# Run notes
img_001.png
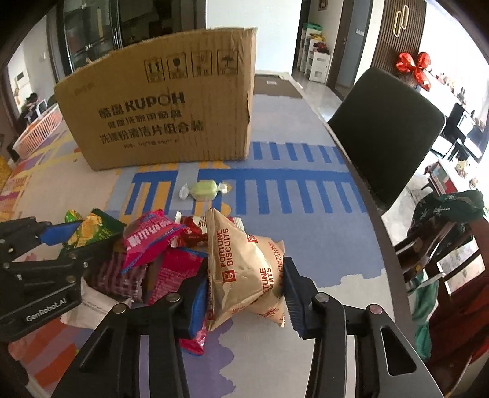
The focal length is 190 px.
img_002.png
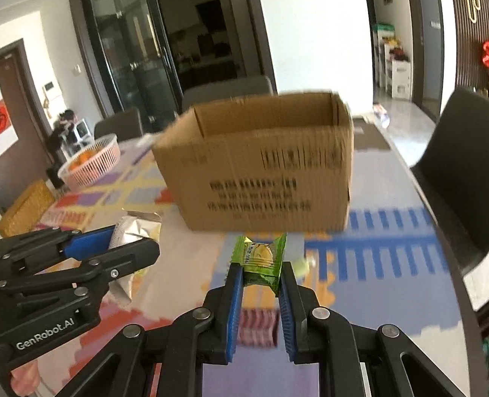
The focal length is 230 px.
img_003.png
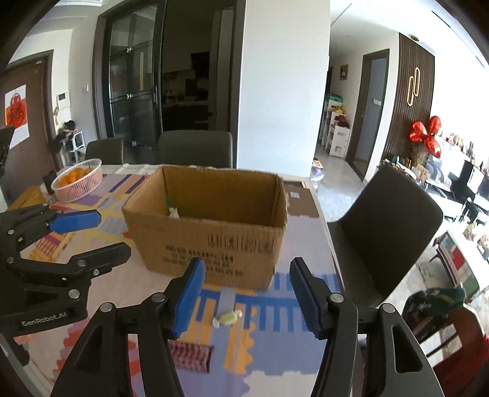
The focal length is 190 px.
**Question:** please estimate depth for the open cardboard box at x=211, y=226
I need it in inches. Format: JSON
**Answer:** {"value_in": 8.5}

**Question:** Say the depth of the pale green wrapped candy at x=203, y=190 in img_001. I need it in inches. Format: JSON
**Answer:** {"value_in": 7.1}

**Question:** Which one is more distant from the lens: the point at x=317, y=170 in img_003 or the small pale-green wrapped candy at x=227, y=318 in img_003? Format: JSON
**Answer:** {"value": "point at x=317, y=170 in img_003"}

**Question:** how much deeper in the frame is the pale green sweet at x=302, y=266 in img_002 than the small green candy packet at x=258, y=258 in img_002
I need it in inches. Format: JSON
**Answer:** {"value_in": 5.6}

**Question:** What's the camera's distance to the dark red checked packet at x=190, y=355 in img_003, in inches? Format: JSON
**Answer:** {"value_in": 7.7}

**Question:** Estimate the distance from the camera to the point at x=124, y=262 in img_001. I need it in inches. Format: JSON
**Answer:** {"value_in": 4.2}

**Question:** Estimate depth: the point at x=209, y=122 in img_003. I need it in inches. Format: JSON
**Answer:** {"value_in": 61.3}

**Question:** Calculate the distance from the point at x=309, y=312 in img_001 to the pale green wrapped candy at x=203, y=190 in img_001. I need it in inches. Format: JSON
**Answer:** {"value_in": 5.8}

